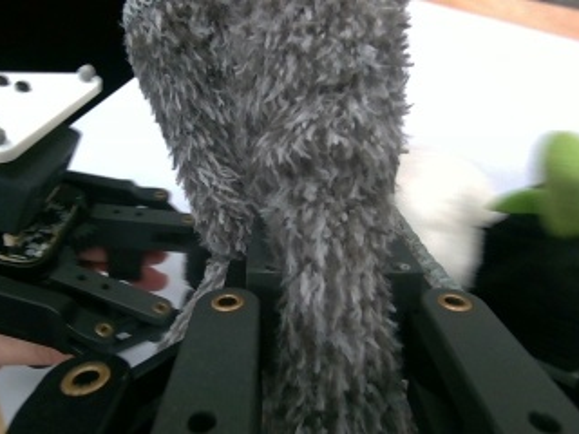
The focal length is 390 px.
Is pixel (2,382) located more distant from the camera compared to pixel (87,75)? Return a boolean. True
Work out how much farther pixel (538,42) lies from the camera than pixel (534,391) does. Tell me briefly. Pixel (538,42) sits deeper in the scene than pixel (534,391), by 277mm.
the depth at pixel (246,132)? Tell me briefly. The camera sees pixel (246,132) at a depth of 87mm.
please estimate depth for pixel (230,172)
Tell me briefly. Pixel (230,172) is at a depth of 95mm.
Is pixel (346,360) at less than 50mm from the camera? Return a boolean. False
